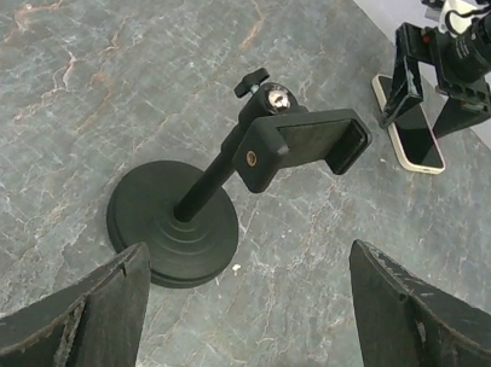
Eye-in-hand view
the phone stand at 168,204 approach depth from the jaw tips: 15.8 cm
gripper lateral delta to the phone stand at 168,204: left by 6.8 cm
